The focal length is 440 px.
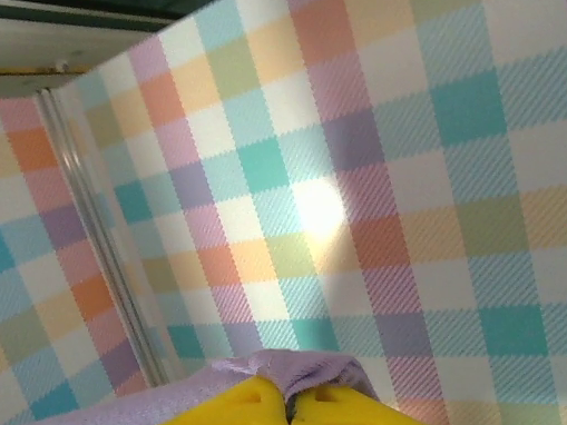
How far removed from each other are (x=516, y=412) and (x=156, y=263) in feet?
2.50

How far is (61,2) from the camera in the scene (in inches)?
111.56

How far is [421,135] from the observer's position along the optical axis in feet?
2.14

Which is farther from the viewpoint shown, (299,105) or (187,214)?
(187,214)

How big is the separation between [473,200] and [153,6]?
12.281ft

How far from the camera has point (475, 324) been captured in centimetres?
69.5

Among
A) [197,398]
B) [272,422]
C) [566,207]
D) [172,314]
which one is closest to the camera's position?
[272,422]

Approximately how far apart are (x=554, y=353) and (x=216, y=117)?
2.222 ft

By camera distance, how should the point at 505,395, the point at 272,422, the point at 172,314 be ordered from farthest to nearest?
1. the point at 172,314
2. the point at 505,395
3. the point at 272,422

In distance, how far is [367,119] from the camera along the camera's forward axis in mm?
683

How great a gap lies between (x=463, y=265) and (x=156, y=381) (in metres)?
0.79

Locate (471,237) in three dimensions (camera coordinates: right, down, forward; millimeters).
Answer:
(286, 38, 661)

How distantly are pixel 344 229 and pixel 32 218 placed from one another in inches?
25.49

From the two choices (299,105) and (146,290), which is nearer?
(299,105)

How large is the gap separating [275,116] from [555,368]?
598 mm

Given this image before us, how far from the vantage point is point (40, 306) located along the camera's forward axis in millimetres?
883

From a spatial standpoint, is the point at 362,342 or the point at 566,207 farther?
the point at 362,342

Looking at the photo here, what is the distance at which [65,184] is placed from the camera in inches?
38.83

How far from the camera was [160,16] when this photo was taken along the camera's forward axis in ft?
11.68

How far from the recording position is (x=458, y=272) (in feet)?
2.25

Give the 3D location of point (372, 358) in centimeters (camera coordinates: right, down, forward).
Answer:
(16.6, 27.2, 79.9)

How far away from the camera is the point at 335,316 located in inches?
31.90

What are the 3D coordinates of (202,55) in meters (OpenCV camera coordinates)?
(-0.143, -0.277, 0.782)
